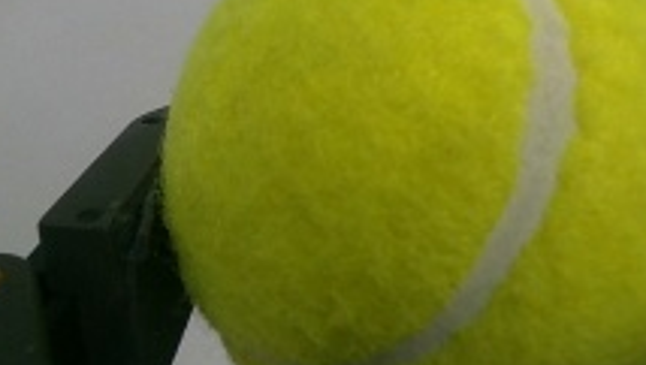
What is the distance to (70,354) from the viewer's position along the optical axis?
76 millimetres

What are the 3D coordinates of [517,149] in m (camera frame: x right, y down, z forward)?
(0.013, -0.002, 0.042)

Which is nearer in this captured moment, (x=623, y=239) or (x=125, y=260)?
(x=623, y=239)

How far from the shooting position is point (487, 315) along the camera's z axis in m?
0.04

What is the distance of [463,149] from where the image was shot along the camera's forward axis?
0.138 ft

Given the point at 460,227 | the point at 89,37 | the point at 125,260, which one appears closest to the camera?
the point at 460,227

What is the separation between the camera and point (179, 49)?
0.22 meters

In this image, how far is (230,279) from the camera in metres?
0.05

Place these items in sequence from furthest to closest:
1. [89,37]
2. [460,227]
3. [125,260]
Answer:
[89,37] → [125,260] → [460,227]

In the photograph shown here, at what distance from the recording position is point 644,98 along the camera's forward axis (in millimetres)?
44

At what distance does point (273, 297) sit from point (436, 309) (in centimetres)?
1.2

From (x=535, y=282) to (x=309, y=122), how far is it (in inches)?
0.74

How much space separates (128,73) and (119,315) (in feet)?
0.49

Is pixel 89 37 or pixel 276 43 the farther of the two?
pixel 89 37

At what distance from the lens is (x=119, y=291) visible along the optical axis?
7.4cm

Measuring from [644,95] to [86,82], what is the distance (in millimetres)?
192

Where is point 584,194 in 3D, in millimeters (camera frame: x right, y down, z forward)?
(17, 1, 43)

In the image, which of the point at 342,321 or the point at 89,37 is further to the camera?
the point at 89,37

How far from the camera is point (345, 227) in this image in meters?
0.04

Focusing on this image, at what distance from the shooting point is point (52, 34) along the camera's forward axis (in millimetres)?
212

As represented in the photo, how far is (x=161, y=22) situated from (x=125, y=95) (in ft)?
0.10

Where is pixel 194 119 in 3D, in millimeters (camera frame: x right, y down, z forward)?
(-10, -5, 53)
